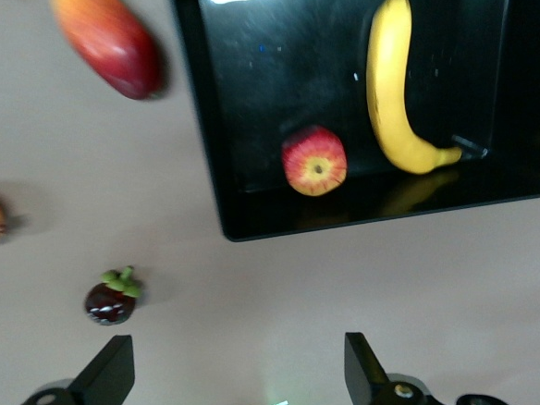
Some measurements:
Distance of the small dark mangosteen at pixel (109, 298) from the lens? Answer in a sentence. As far as I can tell, the small dark mangosteen at pixel (109, 298) is 433 mm from the camera.
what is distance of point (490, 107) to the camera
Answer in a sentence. The distance from the camera to point (490, 107) comes out to 399 mm.
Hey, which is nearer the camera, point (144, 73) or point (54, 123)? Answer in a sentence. Looking at point (144, 73) and point (54, 123), the camera sits closer to point (144, 73).
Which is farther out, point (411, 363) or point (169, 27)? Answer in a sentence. For point (411, 363) versus point (169, 27), the deeper object is point (411, 363).
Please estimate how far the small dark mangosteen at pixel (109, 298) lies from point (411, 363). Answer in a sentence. As the crow flies, the small dark mangosteen at pixel (109, 298) to point (411, 363) is 458 mm.
